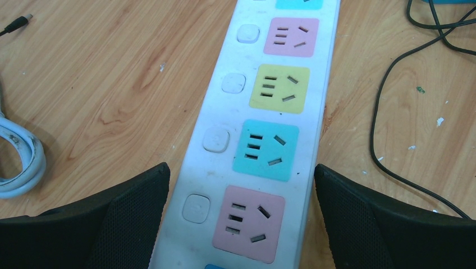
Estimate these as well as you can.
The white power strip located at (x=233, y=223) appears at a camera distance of 12.2cm.
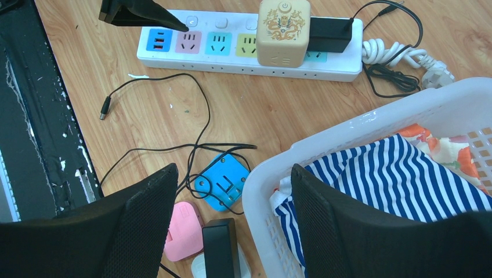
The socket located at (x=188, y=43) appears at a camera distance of 34.0cm.
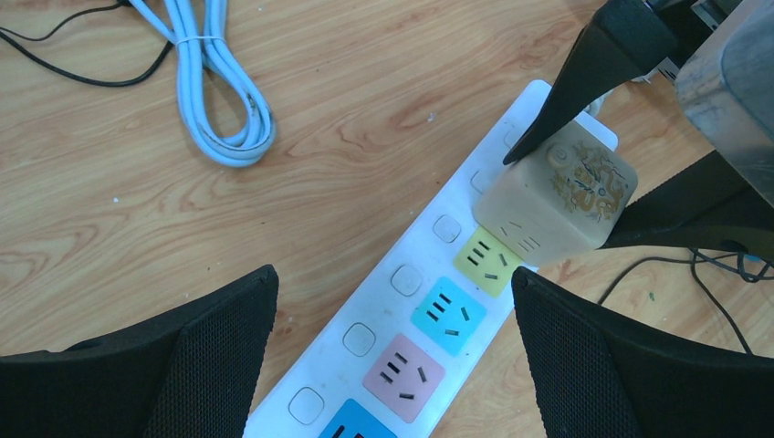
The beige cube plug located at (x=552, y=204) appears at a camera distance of 18.8cm.
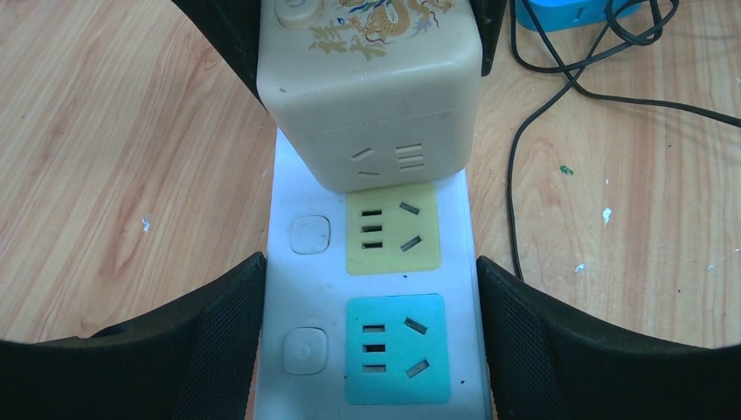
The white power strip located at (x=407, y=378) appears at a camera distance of 11.7cm.
